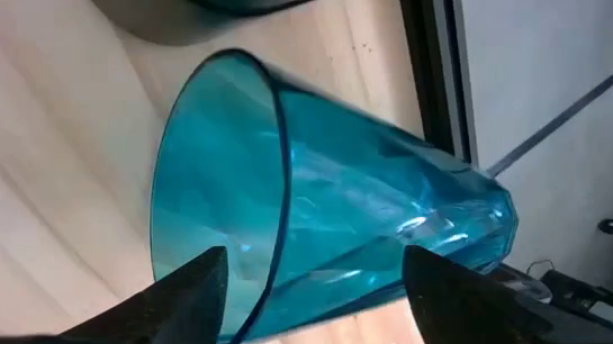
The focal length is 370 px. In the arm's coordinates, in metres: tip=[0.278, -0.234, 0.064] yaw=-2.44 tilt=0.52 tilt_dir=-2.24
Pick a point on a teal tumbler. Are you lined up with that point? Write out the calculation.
Teal tumbler: at (306, 205)
Spot straight below the gripper: (234, 203)
Offset right in the image ≈ -0.009 m (as if seen from straight overhead; perspective puts the point's pixel right of the landing spot)
Offset up in the image ≈ 0.020 m
Image right, in the arm's axes = (cos(yaw), sin(yaw)) = (cos(-2.44), sin(-2.44)) = (-0.764, -0.645)
Image up, in the arm's axes = (-sin(yaw), cos(yaw)) = (0.645, -0.764)
Move = offset right × image right + offset up × image up = -0.009 × (-0.764, -0.645) + 0.020 × (0.645, -0.764) = (0.020, -0.009) m
New position = tip + move = (0.278, -0.234) + (0.020, -0.009) = (0.298, -0.243) m
Length of the move = √(0.020² + (-0.009)²) = 0.022 m
Lined up (within 0.02 m)? 0.022 ≥ 0.02, so no
